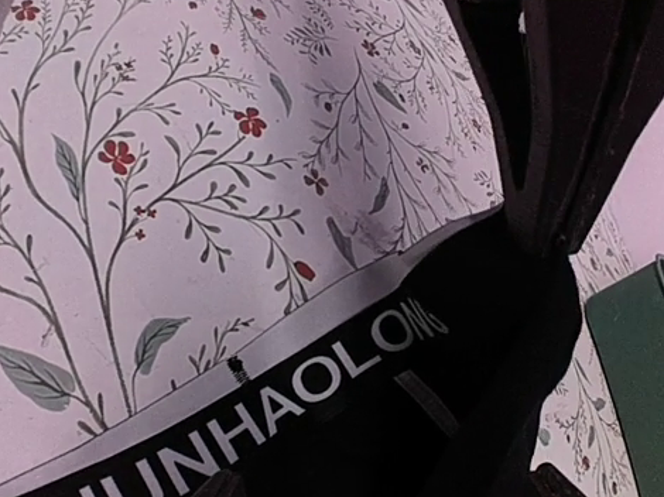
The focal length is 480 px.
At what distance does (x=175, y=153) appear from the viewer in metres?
0.201

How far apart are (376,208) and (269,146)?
71 millimetres

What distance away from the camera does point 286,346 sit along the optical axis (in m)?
0.189

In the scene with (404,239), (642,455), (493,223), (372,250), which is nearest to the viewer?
(493,223)

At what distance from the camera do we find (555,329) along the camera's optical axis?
0.355ft

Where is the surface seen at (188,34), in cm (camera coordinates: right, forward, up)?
(-8.0, 23.6, 11.5)

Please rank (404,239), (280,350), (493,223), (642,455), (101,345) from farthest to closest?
(642,455) → (404,239) → (280,350) → (101,345) → (493,223)

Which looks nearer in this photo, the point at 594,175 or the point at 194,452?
the point at 594,175

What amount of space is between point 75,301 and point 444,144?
0.286 metres

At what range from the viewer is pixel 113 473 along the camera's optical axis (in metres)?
0.130

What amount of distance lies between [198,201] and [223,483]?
134mm

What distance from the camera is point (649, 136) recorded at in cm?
56.5

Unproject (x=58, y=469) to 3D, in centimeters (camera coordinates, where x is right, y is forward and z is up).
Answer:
(-8.5, 12.1, -6.7)

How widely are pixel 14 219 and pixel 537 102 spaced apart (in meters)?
0.164

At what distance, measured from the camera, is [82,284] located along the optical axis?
0.152 metres

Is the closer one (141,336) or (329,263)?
(141,336)

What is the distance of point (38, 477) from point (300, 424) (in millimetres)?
96

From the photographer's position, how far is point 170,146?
20.0 centimetres

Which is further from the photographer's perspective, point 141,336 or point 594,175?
point 141,336

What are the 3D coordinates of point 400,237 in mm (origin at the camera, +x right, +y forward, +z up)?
(39, 271, 6)

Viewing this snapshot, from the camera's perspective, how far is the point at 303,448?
0.170 m

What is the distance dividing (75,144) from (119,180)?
0.078ft

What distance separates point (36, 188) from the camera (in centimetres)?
15.4
